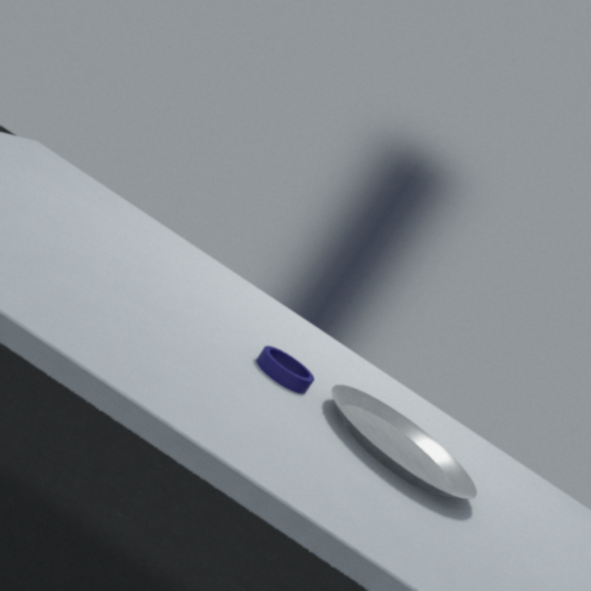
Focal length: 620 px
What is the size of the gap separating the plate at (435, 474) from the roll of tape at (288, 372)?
1.2 in.
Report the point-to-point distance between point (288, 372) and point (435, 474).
11.3 in.
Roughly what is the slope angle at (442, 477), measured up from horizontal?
1°.
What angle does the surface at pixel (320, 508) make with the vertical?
90°.
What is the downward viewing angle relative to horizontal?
9°.
